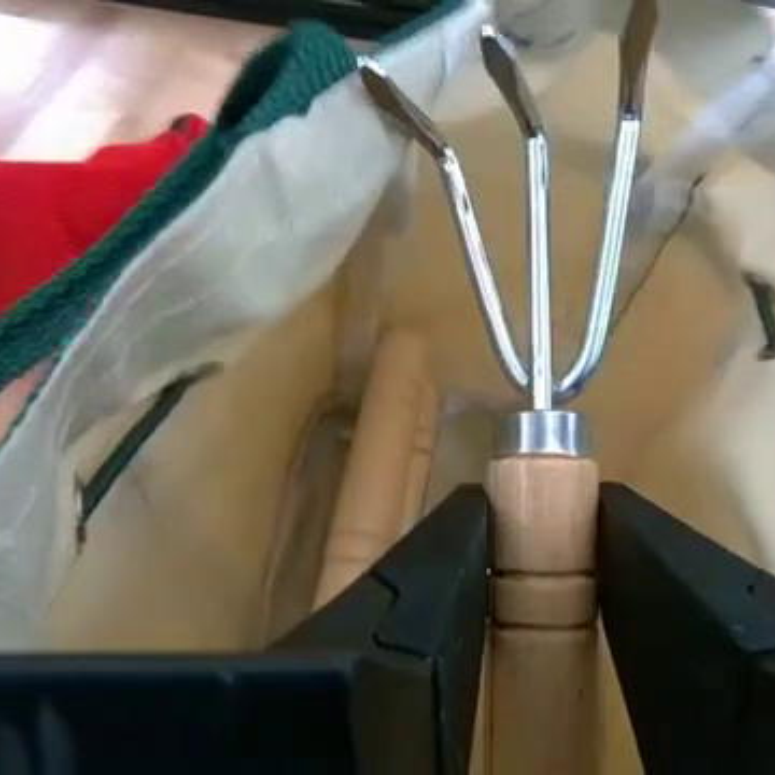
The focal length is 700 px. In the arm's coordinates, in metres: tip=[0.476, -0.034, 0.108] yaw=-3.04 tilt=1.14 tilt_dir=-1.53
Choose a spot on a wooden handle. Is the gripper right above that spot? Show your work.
Wooden handle: pixel (543, 487)
Spot straight below the gripper: (533, 509)
Error right in the picture ≈ -0.002 m
Error up in the picture ≈ -0.005 m (measured in the arm's xy plane; from this camera angle, the point appears above the landing spot)
Picture right, in the arm's axes = (cos(yaw), sin(yaw)) = (cos(-3.04), sin(-3.04)) = (-0.995, -0.101)
Picture up, in the arm's axes = (-sin(yaw), cos(yaw)) = (0.101, -0.995)
Move = error right × picture right + error up × picture up = -0.002 × (-0.995, -0.101) + (-0.005) × (0.101, -0.995) = (0.001, 0.005) m
New position = tip + move = (0.476, -0.034) + (0.001, 0.005) = (0.477, -0.029) m
Length of the move = √(0.001² + 0.005²) = 0.005 m
Lined up (within 0.02 m)? 0.005 < 0.02, so yes
